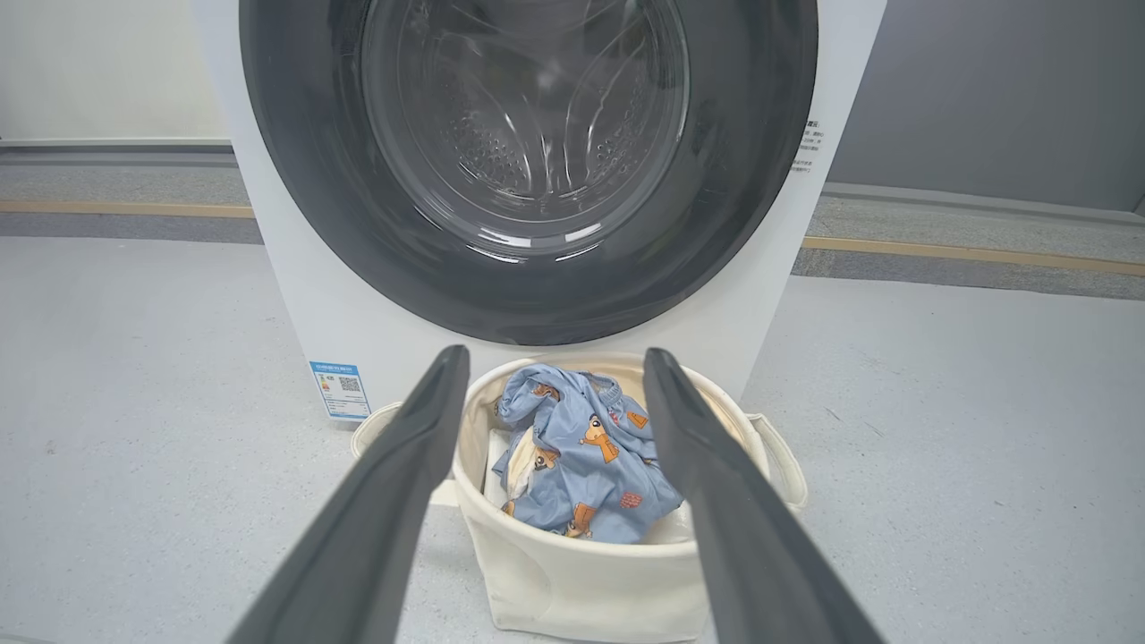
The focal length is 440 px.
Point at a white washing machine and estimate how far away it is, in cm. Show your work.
Position in the image: (534, 166)
Edge pixels: (254, 209), (812, 209)
Apparent size = 812 - 254 = 558 px
Actual size ≈ 60.7 cm
Distance = focal length * actual size / apparent size = 440 * 60.7 / 558 = 47.9 cm
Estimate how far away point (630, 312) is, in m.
0.482
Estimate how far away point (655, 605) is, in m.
0.405
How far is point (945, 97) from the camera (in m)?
1.237
